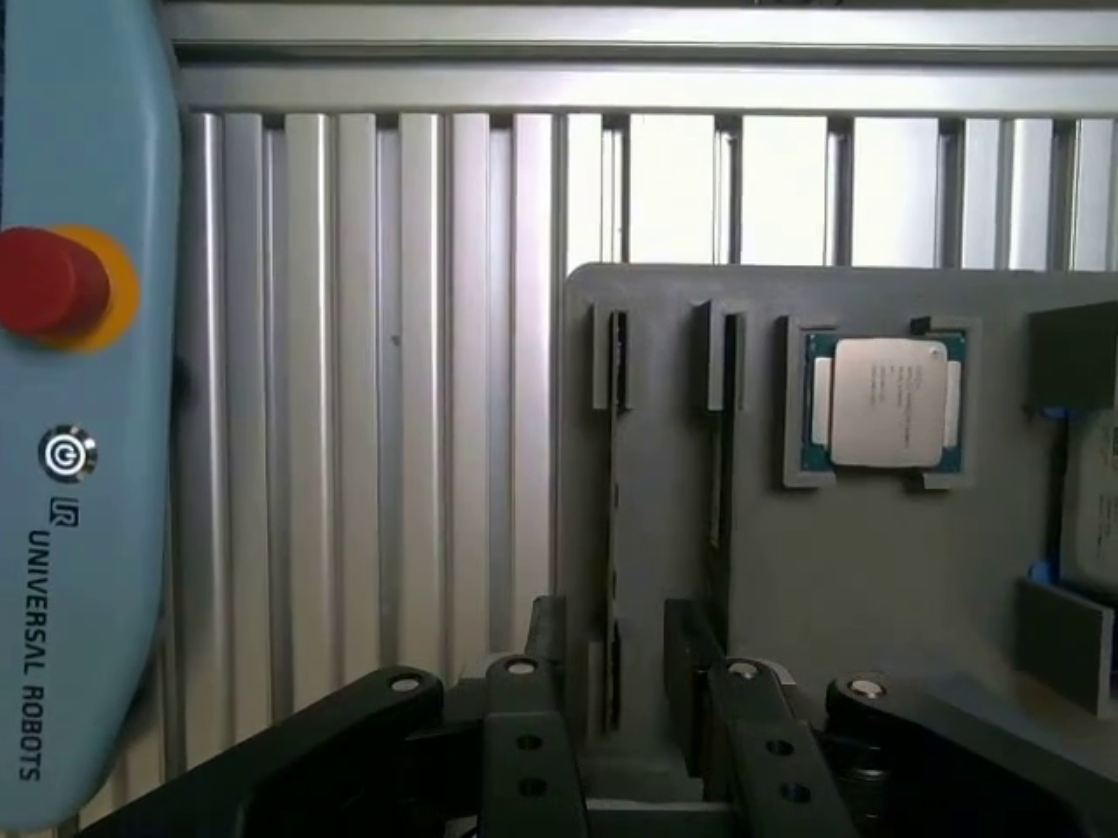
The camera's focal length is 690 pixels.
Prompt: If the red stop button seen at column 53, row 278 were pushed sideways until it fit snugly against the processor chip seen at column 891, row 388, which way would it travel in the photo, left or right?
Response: right

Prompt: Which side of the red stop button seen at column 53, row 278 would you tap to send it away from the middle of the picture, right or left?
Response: right

